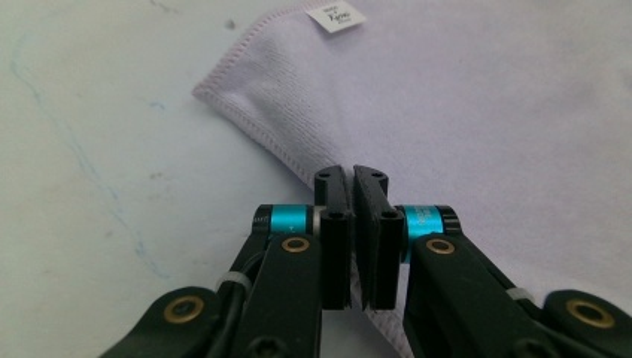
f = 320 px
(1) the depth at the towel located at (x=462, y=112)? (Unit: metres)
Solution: 0.148 m
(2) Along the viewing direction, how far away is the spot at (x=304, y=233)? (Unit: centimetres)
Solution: 8.2 cm
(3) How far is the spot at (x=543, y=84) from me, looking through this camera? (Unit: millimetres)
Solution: 158 mm
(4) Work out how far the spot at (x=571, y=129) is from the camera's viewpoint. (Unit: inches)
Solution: 5.8 in
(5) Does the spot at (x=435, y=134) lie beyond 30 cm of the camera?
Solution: no
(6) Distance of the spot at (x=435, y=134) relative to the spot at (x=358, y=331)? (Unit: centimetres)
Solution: 8.8 cm
